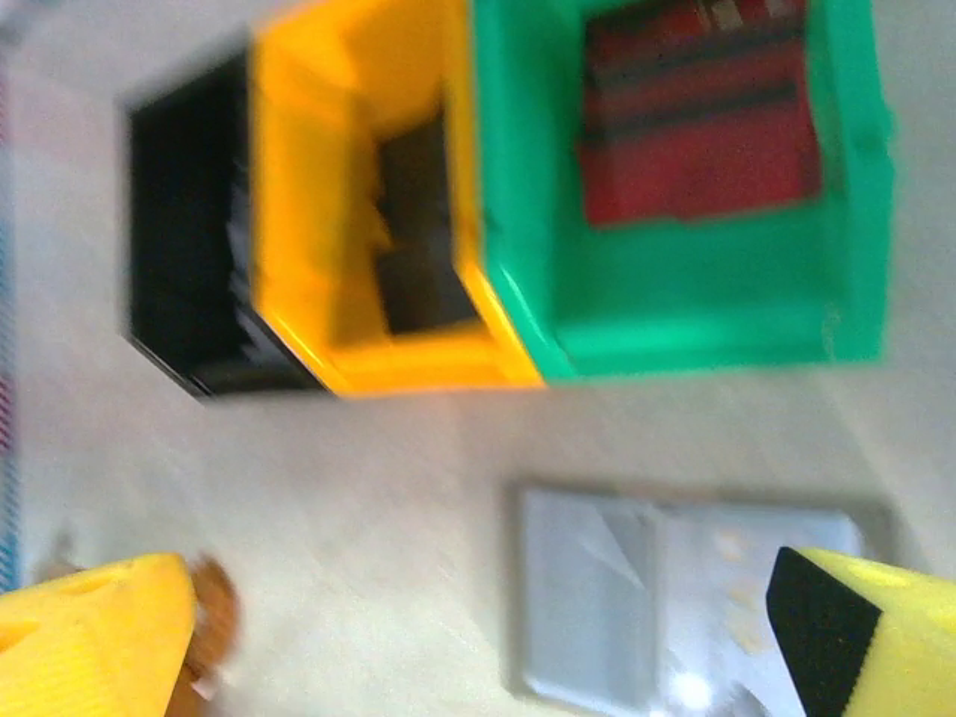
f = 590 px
To drag the green bin @ (672,321) away from the centre of the photo, which way should it be pulled, left or right?
a. right
b. left
Answer:
a.
To line up the gripper with the reddish credit card @ (699,129), which way, left or right, should the gripper be moved in the camera's view?
a. right
b. left
Answer:
a.
Suppose the picture is shown in a mirror. Does the green bin @ (672,321) then appear on the right?
a. no
b. yes
Answer:
a.
